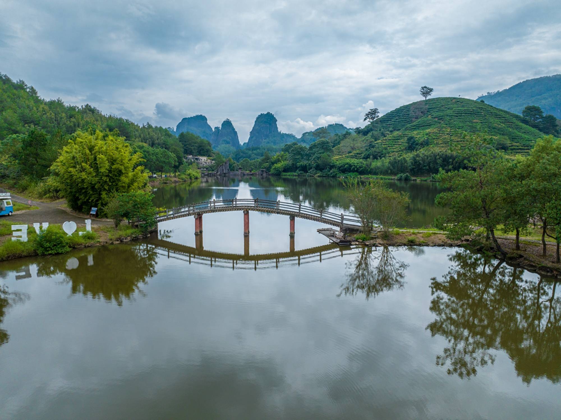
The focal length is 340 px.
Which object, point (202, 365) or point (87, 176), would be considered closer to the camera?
point (202, 365)

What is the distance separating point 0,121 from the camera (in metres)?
59.0

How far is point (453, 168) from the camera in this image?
66.4 metres

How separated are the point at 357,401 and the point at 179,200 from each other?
1537 inches

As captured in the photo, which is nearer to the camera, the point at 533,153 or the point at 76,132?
the point at 533,153

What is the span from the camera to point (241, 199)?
2286 cm

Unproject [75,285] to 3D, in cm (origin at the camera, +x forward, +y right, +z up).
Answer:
(1439, -857, -317)

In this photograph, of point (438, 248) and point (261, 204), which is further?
point (261, 204)

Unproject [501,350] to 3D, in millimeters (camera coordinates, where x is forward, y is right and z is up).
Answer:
(10266, 6582, -4175)

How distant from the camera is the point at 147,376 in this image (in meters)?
8.44

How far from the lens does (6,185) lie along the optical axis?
38.2 meters

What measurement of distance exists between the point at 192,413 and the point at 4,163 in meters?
44.8

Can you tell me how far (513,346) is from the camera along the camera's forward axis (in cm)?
1050

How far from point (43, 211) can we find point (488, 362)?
96.0ft

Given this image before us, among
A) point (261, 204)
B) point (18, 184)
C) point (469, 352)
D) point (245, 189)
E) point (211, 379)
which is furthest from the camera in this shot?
point (245, 189)

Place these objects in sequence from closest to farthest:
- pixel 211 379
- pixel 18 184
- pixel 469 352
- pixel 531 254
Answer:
1. pixel 211 379
2. pixel 469 352
3. pixel 531 254
4. pixel 18 184

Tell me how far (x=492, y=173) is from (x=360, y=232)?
8.08 metres

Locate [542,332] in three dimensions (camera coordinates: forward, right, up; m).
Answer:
(11.39, 8.65, -4.06)

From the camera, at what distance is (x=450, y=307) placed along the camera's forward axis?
42.3ft

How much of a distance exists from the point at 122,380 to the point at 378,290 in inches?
400

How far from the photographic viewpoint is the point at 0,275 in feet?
49.6

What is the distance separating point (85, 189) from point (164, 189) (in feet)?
110

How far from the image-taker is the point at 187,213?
23.0 m
